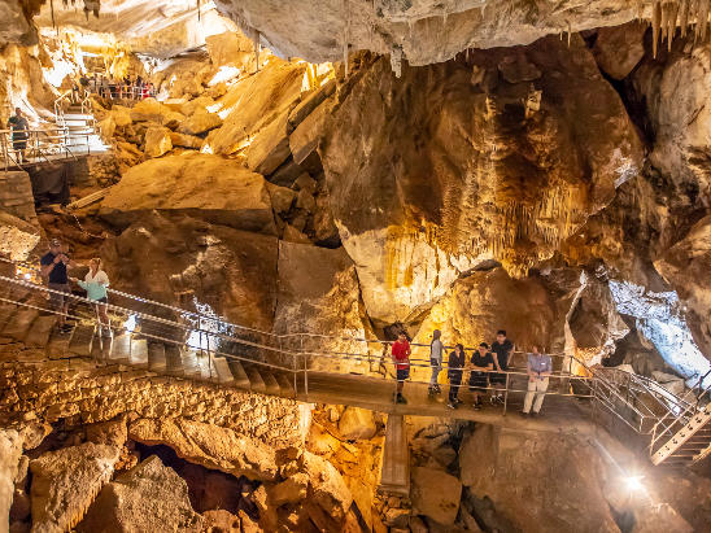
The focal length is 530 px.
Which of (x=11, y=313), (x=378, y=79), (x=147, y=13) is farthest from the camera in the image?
(x=147, y=13)

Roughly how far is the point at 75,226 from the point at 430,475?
8.80 meters

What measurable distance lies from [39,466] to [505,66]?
8661mm

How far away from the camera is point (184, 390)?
7.39m

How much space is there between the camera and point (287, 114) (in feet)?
42.9

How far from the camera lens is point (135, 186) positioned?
1200 cm

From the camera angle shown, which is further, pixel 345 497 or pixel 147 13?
pixel 147 13

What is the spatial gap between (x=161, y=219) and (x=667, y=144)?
29.6 ft

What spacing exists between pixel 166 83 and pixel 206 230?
14.0 m

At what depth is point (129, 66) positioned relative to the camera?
2130 centimetres

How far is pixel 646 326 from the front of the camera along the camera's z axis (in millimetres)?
13407

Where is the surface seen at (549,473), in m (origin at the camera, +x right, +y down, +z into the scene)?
(2.94, 3.15, 7.98)

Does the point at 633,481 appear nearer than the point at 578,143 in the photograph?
Yes

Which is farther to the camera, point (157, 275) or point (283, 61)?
point (283, 61)

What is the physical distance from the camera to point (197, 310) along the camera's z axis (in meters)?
9.49

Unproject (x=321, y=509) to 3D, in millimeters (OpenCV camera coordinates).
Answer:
(-500, 3544, 7760)

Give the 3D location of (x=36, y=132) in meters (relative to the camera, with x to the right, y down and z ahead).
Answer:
(-6.98, -2.93, 11.79)

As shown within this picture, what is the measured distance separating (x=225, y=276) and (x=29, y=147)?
20.6 ft

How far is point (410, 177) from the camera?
9535mm

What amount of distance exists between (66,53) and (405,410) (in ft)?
60.7

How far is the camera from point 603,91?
868 cm

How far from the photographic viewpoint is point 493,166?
8600 mm

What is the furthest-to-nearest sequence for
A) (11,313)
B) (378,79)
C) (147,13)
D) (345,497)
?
1. (147,13)
2. (378,79)
3. (345,497)
4. (11,313)
